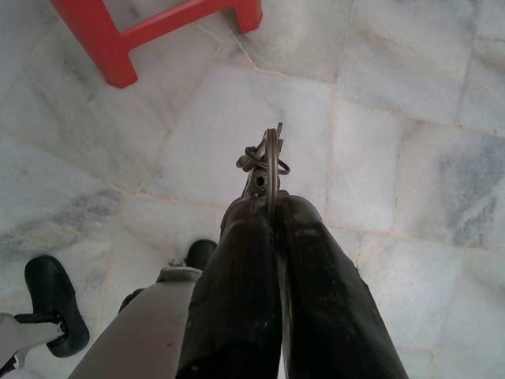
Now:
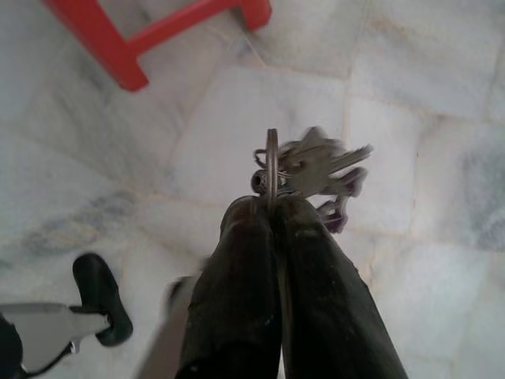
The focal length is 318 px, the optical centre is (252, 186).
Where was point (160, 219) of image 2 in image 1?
[147, 218]
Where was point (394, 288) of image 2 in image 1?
[379, 284]
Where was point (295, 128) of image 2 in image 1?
[284, 129]
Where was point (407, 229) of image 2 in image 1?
[390, 227]
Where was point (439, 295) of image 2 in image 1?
[420, 290]
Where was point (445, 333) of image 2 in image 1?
[425, 326]
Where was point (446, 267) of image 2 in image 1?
[425, 263]
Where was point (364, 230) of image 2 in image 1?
[351, 229]
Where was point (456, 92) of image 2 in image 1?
[432, 100]
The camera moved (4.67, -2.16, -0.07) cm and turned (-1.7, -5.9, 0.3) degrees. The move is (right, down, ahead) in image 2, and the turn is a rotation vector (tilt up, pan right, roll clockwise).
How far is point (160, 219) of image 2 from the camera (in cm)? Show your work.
In image 1: (147, 218)
Lens distortion: small
With the camera's turn undone = (147, 218) rotated by (1.7, 5.9, -0.3) degrees = (183, 208)
Disparity in x = 183 − 160 = 23 px
Pixels from centre = 183 − 252 = -69 px
Depth = (focal length × move right − pixels from centre × move ahead) / disparity = (318 × 4.67 − (-69) × (-0.07)) / 23 = (1485.06 − 4.83) / 23 = 1480.23 / 23 = 64.4 cm
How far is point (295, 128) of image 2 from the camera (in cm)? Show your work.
In image 1: (284, 129)
Lens distortion: small
With the camera's turn undone = (284, 129) rotated by (1.7, 5.9, -0.3) degrees = (318, 118)
Disparity in x = 318 − 295 = 23 px
Pixels from centre = 318 − 252 = 66 px
Depth = (focal length × move right − pixels from centre × move ahead) / disparity = (318 × 4.67 − 66 × (-0.07)) / 23 = (1485.06 − (-4.62)) / 23 = 1489.68 / 23 = 64.8 cm
